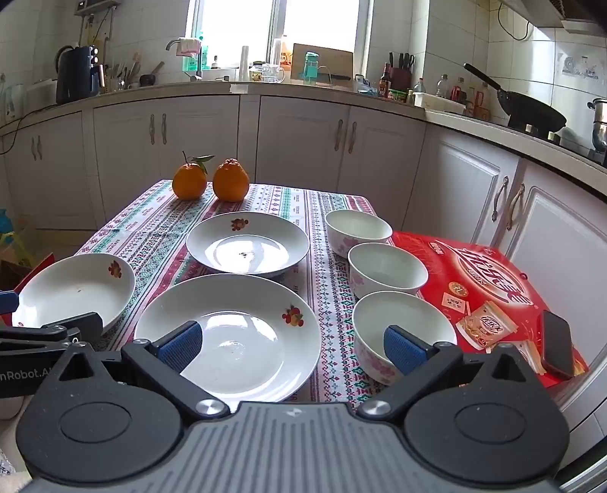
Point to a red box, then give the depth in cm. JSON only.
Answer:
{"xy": [493, 288], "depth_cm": 43.9}

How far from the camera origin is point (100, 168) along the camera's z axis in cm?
112.3

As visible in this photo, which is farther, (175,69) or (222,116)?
(175,69)

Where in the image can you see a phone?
(558,341)

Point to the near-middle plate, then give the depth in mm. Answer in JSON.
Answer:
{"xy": [243, 303], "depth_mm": 320}

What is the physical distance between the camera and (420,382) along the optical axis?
0.214 ft

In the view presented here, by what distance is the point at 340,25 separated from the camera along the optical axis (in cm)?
126.4

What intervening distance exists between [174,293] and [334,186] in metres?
1.086

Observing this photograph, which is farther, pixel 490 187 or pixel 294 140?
pixel 294 140

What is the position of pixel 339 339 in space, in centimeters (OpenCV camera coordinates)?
(5.0, 8.7, 30.4)

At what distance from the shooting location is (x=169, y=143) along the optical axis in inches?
43.42

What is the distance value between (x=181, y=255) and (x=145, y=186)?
3.385ft

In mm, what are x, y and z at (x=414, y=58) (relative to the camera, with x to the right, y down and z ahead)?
(687, -1160, 1206)

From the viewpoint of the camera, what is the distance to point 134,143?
3.545ft

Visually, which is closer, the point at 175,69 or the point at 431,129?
the point at 431,129

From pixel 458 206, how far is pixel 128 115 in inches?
56.51

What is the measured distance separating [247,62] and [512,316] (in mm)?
1616

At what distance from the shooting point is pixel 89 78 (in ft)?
2.973

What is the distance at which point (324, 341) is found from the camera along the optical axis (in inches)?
11.83

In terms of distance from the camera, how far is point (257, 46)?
1330mm
